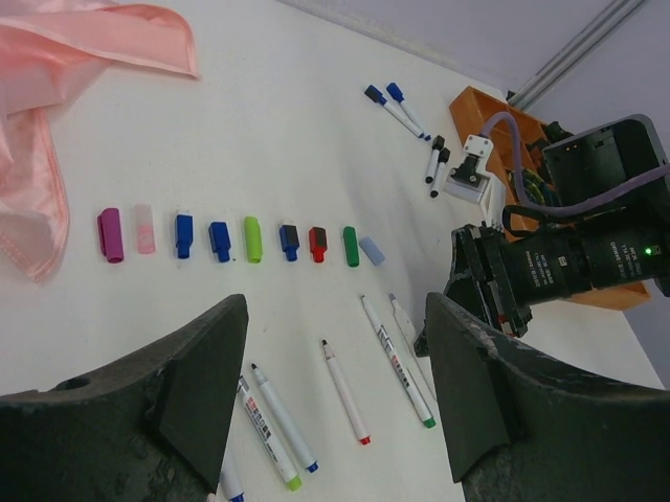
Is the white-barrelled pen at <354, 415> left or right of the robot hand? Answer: Right.
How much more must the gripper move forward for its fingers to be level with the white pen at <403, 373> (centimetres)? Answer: 6.6 cm.
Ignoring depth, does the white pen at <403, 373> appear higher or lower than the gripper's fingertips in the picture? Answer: Lower.
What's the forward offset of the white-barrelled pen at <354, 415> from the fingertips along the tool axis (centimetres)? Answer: 2.4 cm.
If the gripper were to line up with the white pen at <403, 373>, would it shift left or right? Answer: Right.
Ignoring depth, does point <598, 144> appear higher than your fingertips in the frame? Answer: Yes.
